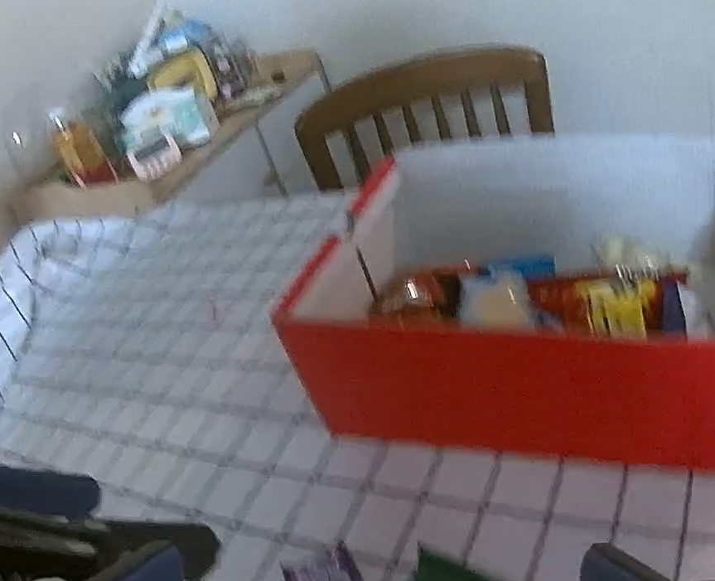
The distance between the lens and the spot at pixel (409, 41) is 120.7 centimetres.
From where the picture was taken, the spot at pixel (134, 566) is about 9.4 centimetres away.
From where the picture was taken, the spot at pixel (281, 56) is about 130.9 centimetres away.
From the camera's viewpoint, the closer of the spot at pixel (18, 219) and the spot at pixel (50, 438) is the spot at pixel (50, 438).
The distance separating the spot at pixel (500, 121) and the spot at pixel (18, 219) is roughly 87.7 centimetres.
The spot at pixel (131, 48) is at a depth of 123.8 centimetres.
